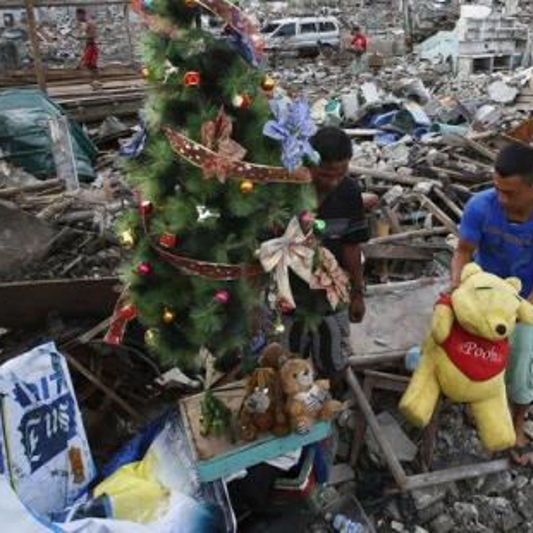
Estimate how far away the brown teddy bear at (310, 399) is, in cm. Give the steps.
Endpoints: (290, 357), (318, 422)
True span ≈ 32.8 cm
Apparent span = √((318 − 290)² + (422 − 357)²) = 71 px
Focal length ≈ 550 px
Depth = focal length × true span ÷ apparent span = 550 × 32.8 ÷ 71 = 254.1 cm
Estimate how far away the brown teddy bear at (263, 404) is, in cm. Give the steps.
Endpoints: (261, 366), (261, 438)
True span ≈ 33.0 cm
Apparent span = 438 − 366 = 72 px
Depth = focal length × true span ÷ apparent span = 550 × 33.0 ÷ 72 = 252.1 cm
